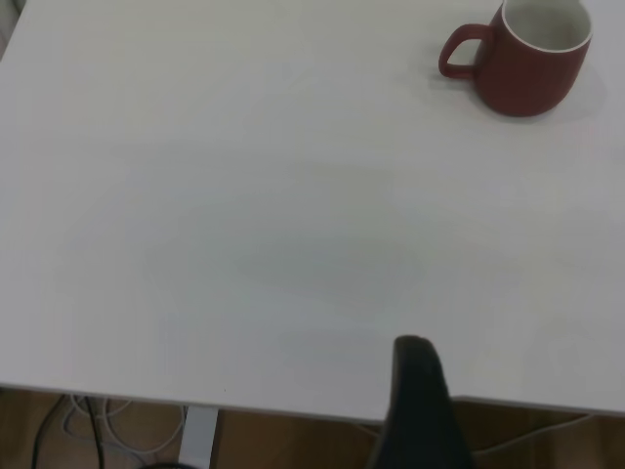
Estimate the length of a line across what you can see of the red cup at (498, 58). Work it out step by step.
Physical span ≈ 12.1 cm
Opposite edges: (439, 58), (584, 58)
Span in pixels = 584 - 439 = 145 px
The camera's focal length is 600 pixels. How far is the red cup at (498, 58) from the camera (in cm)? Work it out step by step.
Distance = focal length * physical span / span in pixels = 600 * 12.1 / 145 = 50.1 cm
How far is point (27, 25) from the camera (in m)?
0.59
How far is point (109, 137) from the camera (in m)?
0.54
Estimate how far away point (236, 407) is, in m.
0.44
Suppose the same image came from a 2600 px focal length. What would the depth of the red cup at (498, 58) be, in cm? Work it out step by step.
Distance = focal length * physical span / span in pixels = 2600 * 12.1 / 145 = 217.0 cm
